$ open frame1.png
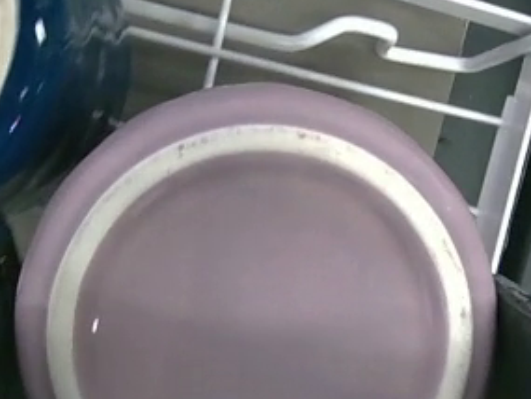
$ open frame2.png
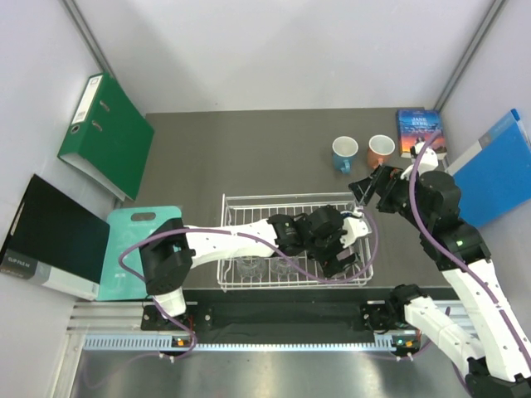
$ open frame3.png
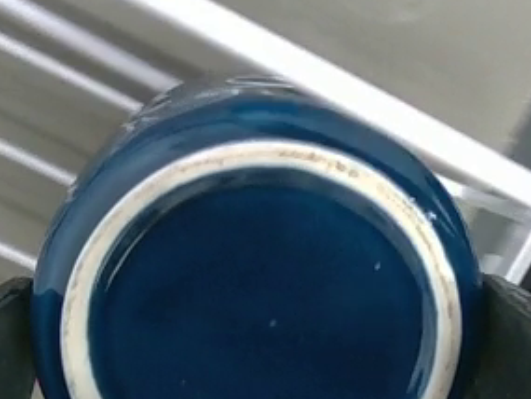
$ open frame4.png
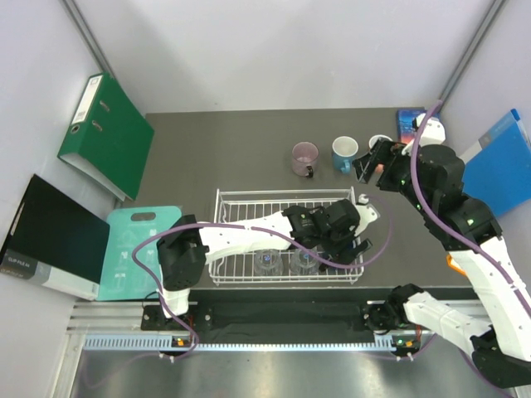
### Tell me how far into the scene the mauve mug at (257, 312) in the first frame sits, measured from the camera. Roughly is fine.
approximately 120 millimetres

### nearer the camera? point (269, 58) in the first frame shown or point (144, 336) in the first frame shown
point (144, 336) in the first frame shown

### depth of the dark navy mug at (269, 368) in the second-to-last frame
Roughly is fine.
approximately 128 millimetres

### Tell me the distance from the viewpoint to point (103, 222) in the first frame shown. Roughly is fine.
approximately 116 millimetres

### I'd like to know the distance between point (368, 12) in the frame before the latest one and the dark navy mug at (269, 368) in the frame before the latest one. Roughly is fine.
approximately 154 millimetres

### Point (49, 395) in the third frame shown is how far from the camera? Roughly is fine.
approximately 129 millimetres

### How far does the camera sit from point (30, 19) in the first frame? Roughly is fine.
approximately 114 millimetres

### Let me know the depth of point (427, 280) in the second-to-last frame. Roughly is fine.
approximately 126 millimetres

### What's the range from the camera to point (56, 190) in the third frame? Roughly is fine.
approximately 247 millimetres

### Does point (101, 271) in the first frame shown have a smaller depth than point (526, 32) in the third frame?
yes

